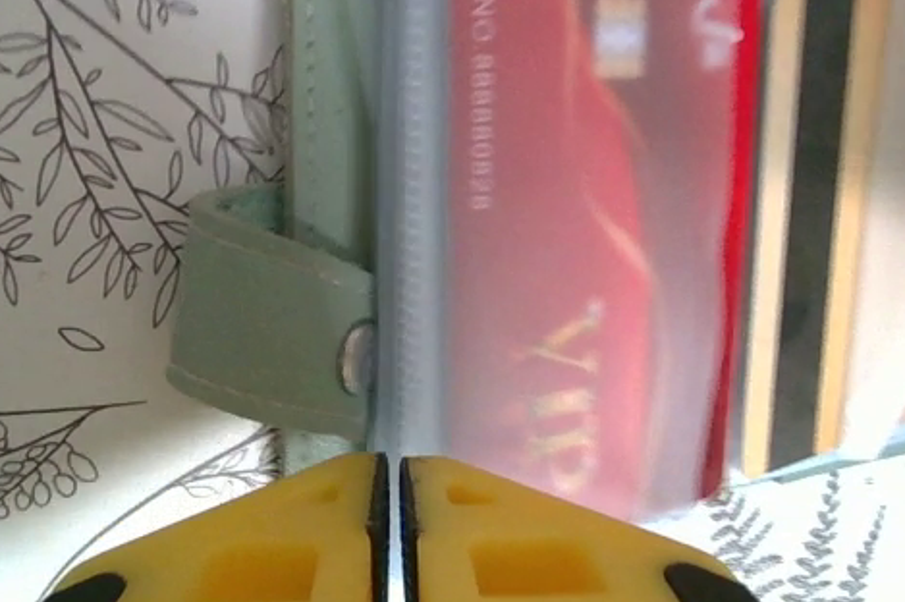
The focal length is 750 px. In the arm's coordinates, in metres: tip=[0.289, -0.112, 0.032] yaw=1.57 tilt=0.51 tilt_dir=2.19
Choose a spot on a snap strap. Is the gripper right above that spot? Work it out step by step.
Snap strap: at (263, 336)
Spot straight below the gripper: (373, 463)
Error right in the image ≈ -0.014 m
Error up in the image ≈ 0.020 m
Image right, in the arm's axes = (cos(yaw), sin(yaw)) = (cos(1.57), sin(1.57)) = (0.001, 1.000)
Image up, in the arm's axes = (-sin(yaw), cos(yaw)) = (-1.000, 0.001)
Move = error right * image right + error up * image up = -0.014 * (0.001, 1.000) + 0.020 * (-1.000, 0.001) = (-0.020, -0.014) m
New position = tip + move = (0.289, -0.112) + (-0.020, -0.014) = (0.269, -0.126) m
Length of the move = sqrt((-0.020)^2 + (-0.014)^2) = 0.024 m
Lined up (within 0.02 m)? 0.024 >= 0.02, so no
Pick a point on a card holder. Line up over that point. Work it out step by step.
Card holder: at (321, 39)
Spot straight below the gripper: (373, 463)
Error right in the image ≈ -0.001 m
Error up in the image ≈ 0.056 m
Image right, in the arm's axes = (cos(yaw), sin(yaw)) = (cos(1.57), sin(1.57)) = (0.001, 1.000)
Image up, in the arm's axes = (-sin(yaw), cos(yaw)) = (-1.000, 0.001)
Move = error right * image right + error up * image up = -0.001 * (0.001, 1.000) + 0.056 * (-1.000, 0.001) = (-0.056, -0.001) m
New position = tip + move = (0.289, -0.112) + (-0.056, -0.001) = (0.233, -0.113) m
Length of the move = sqrt((-0.056)^2 + (-0.001)^2) = 0.056 m
Lined up already (within 0.02 m)? 0.056 >= 0.02, so no
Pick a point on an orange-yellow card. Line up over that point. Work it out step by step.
Orange-yellow card: at (844, 251)
Spot straight below the gripper: (373, 463)
Error right in the image ≈ 0.092 m
Error up in the image ≈ 0.019 m
Image right, in the arm's axes = (cos(yaw), sin(yaw)) = (cos(1.57), sin(1.57)) = (0.001, 1.000)
Image up, in the arm's axes = (-sin(yaw), cos(yaw)) = (-1.000, 0.001)
Move = error right * image right + error up * image up = 0.092 * (0.001, 1.000) + 0.019 * (-1.000, 0.001) = (-0.019, 0.092) m
New position = tip + move = (0.289, -0.112) + (-0.019, 0.092) = (0.270, -0.020) m
Length of the move = sqrt((-0.019)^2 + 0.092^2) = 0.094 m
Lined up already (within 0.02 m)? 0.094 >= 0.02, so no
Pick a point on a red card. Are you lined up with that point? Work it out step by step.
Red card: at (587, 213)
Spot straight below the gripper: (373, 463)
Error right in the image ≈ 0.031 m
Error up in the image ≈ 0.032 m
Image right, in the arm's axes = (cos(yaw), sin(yaw)) = (cos(1.57), sin(1.57)) = (0.001, 1.000)
Image up, in the arm's axes = (-sin(yaw), cos(yaw)) = (-1.000, 0.001)
Move = error right * image right + error up * image up = 0.031 * (0.001, 1.000) + 0.032 * (-1.000, 0.001) = (-0.032, 0.031) m
New position = tip + move = (0.289, -0.112) + (-0.032, 0.031) = (0.257, -0.081) m
Length of the move = sqrt((-0.032)^2 + 0.031^2) = 0.045 m
Lined up (within 0.02 m)? 0.045 >= 0.02, so no
